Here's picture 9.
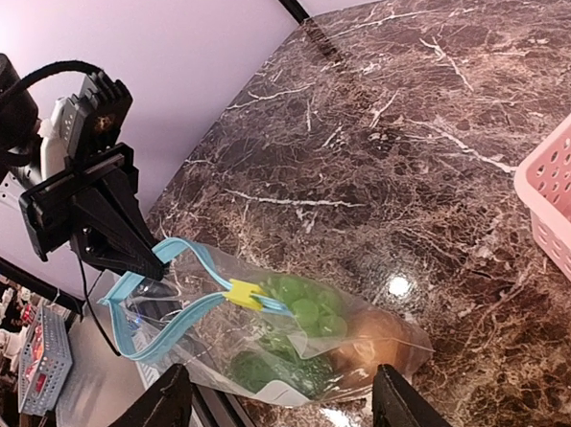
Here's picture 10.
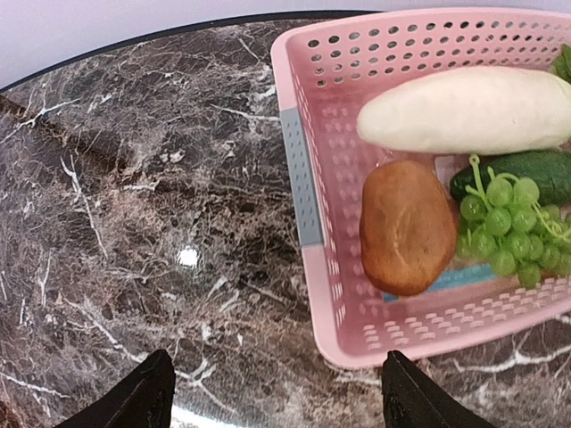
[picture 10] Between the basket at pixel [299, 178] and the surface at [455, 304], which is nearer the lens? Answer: basket at pixel [299, 178]
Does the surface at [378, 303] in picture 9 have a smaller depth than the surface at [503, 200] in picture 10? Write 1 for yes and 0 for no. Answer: 0
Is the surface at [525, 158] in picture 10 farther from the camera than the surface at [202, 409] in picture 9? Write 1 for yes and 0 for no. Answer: 0
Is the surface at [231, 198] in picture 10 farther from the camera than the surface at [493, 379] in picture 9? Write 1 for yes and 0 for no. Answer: 1
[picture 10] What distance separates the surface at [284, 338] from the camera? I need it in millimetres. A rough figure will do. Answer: 224
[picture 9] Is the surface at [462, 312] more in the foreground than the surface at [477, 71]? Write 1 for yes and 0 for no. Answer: 1
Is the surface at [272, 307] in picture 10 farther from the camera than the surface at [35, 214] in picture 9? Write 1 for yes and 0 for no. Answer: 1
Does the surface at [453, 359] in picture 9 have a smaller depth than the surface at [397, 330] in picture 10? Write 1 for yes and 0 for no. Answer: 0
